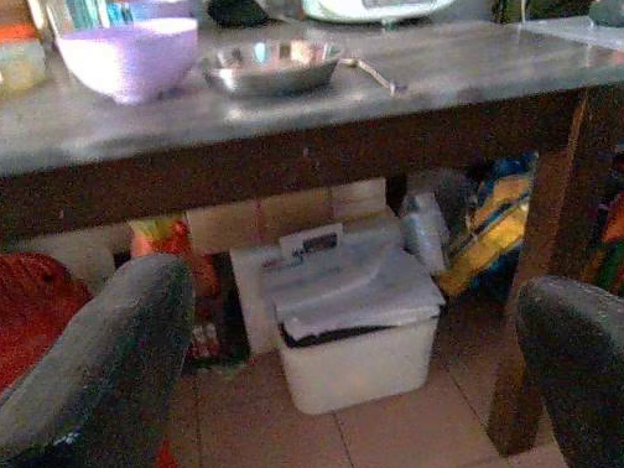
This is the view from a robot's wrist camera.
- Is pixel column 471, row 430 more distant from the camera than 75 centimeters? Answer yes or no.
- yes
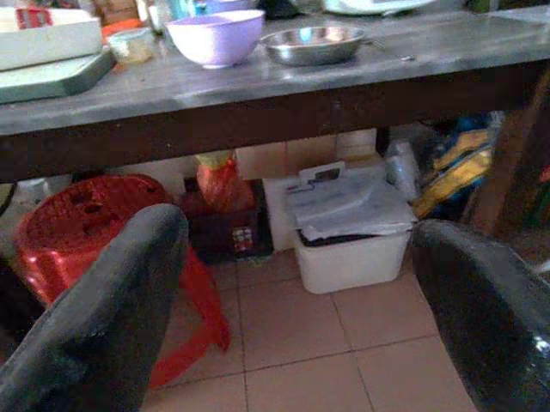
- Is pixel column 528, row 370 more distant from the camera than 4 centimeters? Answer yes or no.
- yes
